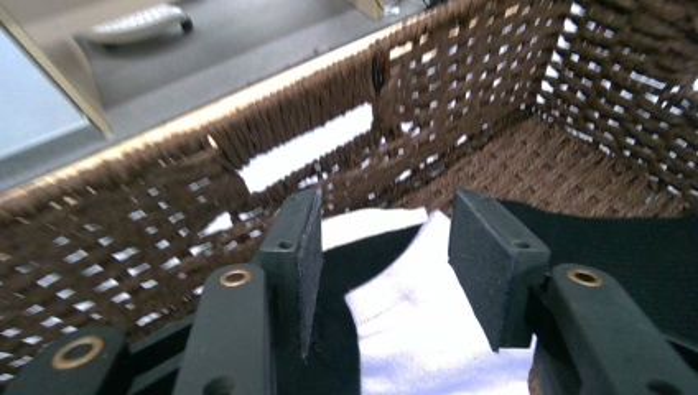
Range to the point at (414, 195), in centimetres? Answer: Its depth is about 24.7 centimetres.
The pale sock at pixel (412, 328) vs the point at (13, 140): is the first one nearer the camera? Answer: Yes.
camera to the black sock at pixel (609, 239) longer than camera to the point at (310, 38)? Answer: No.
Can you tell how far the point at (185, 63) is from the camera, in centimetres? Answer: It's 147.3 centimetres away.
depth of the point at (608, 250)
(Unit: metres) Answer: Approximately 0.202 metres.
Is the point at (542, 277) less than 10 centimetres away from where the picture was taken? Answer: Yes.
